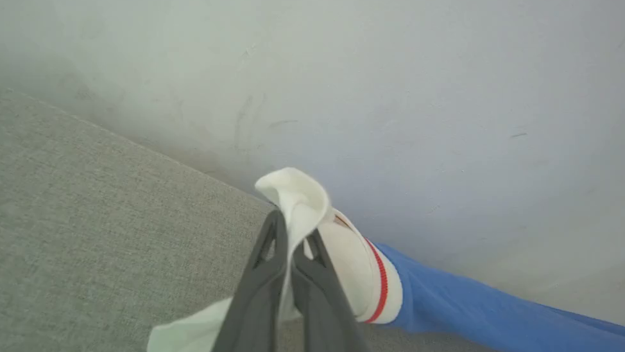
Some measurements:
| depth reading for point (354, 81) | 284 millimeters |
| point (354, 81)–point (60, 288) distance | 250 millimeters |
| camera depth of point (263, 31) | 258 millimeters |
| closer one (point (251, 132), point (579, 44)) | point (579, 44) |
